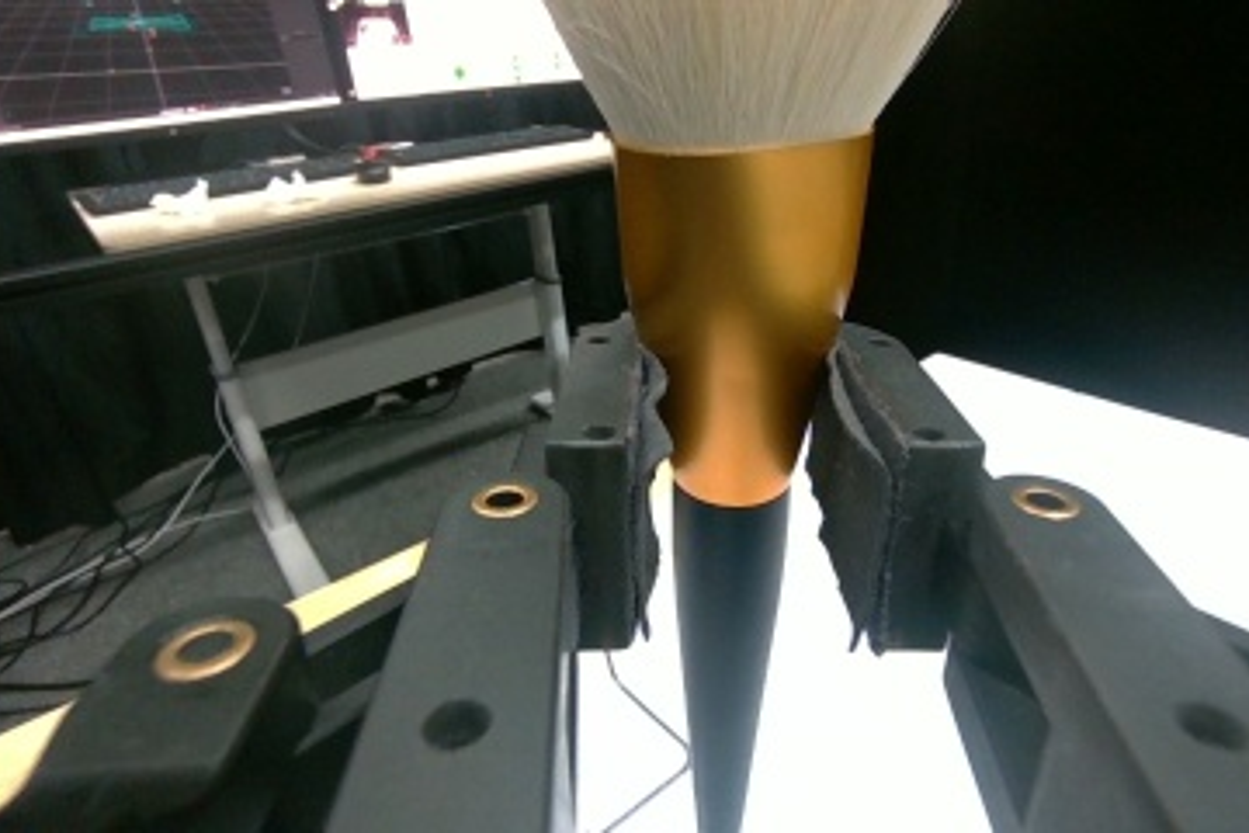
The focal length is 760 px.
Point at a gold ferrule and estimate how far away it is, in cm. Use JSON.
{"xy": [737, 216], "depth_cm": 8.7}
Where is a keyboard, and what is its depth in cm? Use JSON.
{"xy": [102, 199], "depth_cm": 124.6}
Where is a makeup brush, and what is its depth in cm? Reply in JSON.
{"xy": [740, 88], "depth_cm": 7.9}
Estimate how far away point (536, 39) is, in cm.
169.8
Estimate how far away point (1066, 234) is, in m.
1.074
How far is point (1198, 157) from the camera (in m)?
0.898
